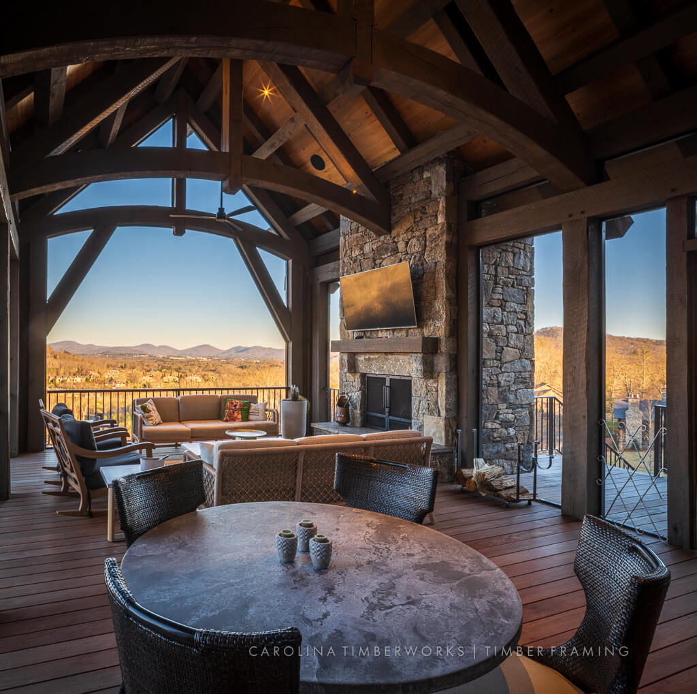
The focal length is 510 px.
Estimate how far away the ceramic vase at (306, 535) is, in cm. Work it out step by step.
Endpoints: (306, 520), (306, 552)
Physical size: about 11.3 cm
Apparent size = 552 - 520 = 32 px
Distance from the camera = focal length * physical size / apparent size = 510 * 11.3 / 32 = 180.1 cm
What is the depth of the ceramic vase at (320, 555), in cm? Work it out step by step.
Endpoints: (320, 535), (320, 571)
Physical size: about 11.4 cm
Apparent size = 571 - 535 = 36 px
Distance from the camera = focal length * physical size / apparent size = 510 * 11.4 / 36 = 161.5 cm
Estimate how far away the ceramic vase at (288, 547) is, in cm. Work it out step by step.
Endpoints: (286, 529), (286, 565)
Physical size: about 11.6 cm
Apparent size = 565 - 529 = 36 px
Distance from the camera = focal length * physical size / apparent size = 510 * 11.6 / 36 = 164.3 cm
